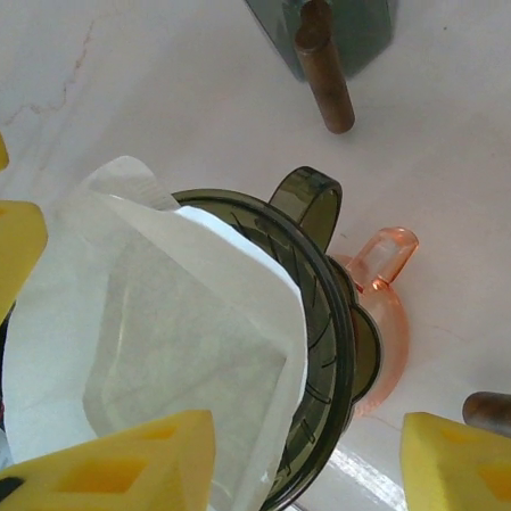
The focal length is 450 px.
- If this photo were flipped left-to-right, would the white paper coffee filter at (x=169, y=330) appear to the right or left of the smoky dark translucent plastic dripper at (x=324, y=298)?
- right
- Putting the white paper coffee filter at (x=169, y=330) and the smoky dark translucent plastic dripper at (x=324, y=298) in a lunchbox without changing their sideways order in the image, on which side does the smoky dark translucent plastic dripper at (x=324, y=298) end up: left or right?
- right
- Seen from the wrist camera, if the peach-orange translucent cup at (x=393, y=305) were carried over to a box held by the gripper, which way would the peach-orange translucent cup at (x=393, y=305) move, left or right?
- left
